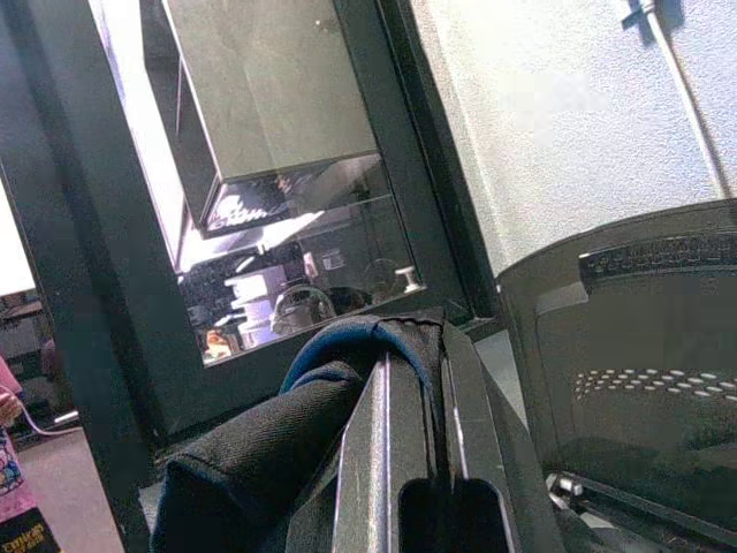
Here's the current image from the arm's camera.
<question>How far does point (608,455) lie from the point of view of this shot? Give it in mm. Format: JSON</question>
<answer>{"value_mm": 520}</answer>
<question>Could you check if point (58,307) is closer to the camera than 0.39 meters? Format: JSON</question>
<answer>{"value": false}</answer>
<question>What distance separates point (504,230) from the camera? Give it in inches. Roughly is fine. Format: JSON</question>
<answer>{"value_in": 30}</answer>
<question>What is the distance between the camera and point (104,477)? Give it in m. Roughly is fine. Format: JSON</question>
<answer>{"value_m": 0.49}</answer>
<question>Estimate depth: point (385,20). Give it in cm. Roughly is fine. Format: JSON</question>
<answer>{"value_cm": 77}</answer>
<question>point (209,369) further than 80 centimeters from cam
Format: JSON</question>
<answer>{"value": false}</answer>
